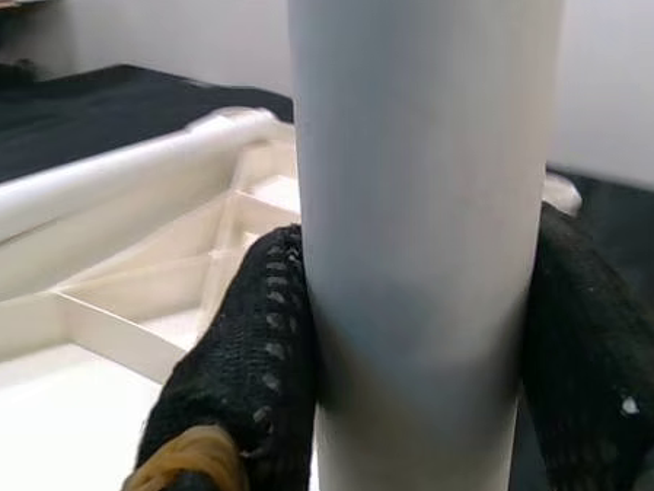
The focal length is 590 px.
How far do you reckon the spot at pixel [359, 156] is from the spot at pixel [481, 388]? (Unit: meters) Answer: They're about 0.035 m apart.
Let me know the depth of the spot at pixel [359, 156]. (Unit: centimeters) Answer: Its depth is about 6.5 cm.
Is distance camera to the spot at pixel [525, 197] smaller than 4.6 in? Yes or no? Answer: yes
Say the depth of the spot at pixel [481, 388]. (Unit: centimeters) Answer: I'd say 7.7 cm.
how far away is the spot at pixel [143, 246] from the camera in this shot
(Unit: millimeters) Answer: 414 mm, roughly.
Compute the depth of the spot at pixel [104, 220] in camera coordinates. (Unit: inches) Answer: The depth is 15.8 in.
